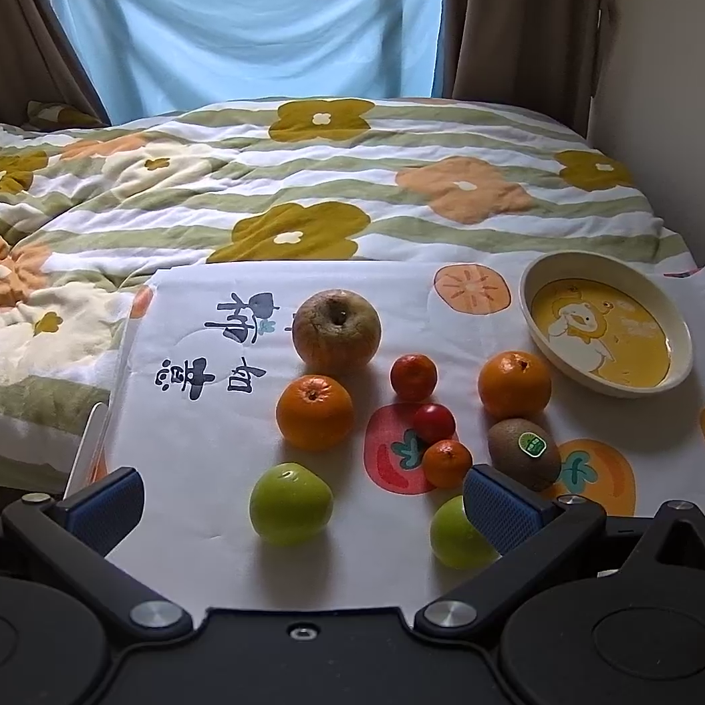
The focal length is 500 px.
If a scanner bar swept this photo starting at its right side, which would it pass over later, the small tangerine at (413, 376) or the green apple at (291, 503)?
The green apple.
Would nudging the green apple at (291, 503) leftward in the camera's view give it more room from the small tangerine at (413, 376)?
Yes.
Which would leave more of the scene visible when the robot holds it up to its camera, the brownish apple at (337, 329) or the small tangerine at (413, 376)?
The small tangerine.
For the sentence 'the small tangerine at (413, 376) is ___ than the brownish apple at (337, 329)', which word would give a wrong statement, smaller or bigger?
Bigger.
